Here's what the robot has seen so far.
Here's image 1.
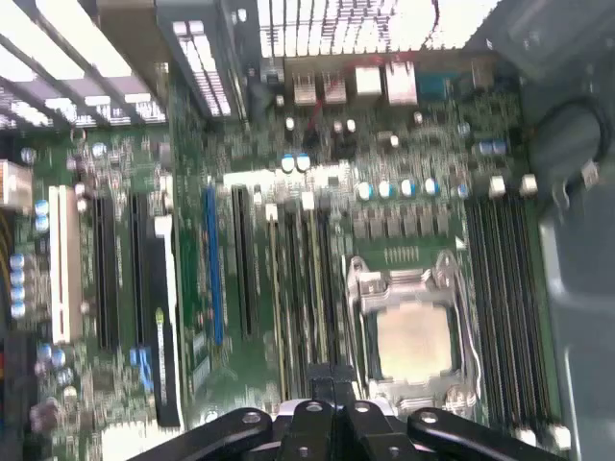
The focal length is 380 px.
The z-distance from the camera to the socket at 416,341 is 22.4 cm.
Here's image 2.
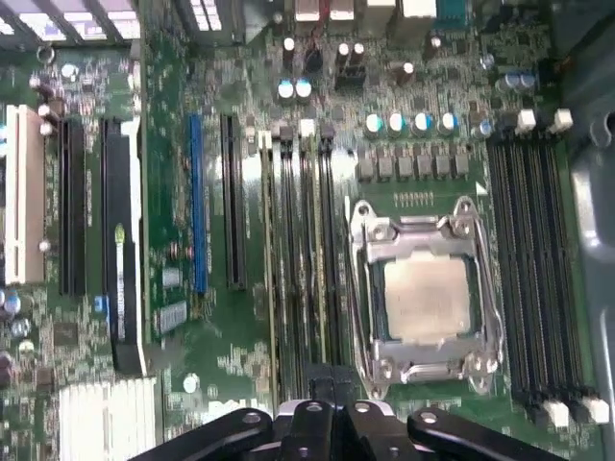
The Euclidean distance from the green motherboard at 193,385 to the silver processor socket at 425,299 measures 12.4 cm.
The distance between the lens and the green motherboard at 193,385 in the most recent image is 18.8 cm.
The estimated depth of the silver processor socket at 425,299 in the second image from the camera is 19.3 cm.
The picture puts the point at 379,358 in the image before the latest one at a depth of 22.3 cm.
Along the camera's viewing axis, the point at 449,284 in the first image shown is 22.9 cm out.
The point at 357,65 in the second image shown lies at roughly 20.6 cm from the camera.
